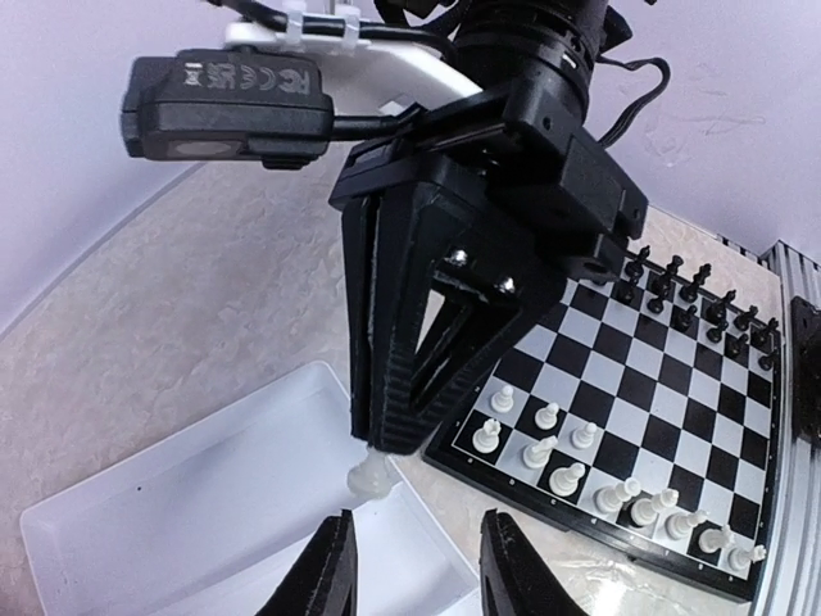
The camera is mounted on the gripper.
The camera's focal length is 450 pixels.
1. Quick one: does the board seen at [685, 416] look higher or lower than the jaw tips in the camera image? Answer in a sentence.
The board seen at [685, 416] is higher in the camera image.
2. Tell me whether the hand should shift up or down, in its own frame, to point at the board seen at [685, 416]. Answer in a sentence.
For pointing at the board seen at [685, 416], the required vertical shift in the gripper's own frame is down.
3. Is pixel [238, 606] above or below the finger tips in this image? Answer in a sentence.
Pixel [238, 606] appears below the finger tips in the image.
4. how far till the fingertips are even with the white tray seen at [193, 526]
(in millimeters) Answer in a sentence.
Counting only the direction the gripper points, the white tray seen at [193, 526] is ahead of the jaw tips by 107 millimeters.
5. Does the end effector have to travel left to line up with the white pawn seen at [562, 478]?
no
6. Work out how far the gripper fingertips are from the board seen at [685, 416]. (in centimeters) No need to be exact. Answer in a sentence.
The separation between the fingertips and the board seen at [685, 416] measures 31 centimeters.
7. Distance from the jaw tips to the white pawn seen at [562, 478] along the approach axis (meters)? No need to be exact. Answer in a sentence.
To be level with the white pawn seen at [562, 478], the gripper must still advance 0.13 meters.
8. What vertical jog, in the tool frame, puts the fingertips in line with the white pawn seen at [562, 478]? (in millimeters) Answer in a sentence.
The gripper's vertical error to the white pawn seen at [562, 478], expressed in its own frame, is 132 millimeters down.
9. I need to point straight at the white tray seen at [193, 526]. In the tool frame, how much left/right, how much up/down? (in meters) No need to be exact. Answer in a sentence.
To line the gripper up with the white tray seen at [193, 526] in its own frame, it should move 0.15 meters to the left and 0.16 meters down.
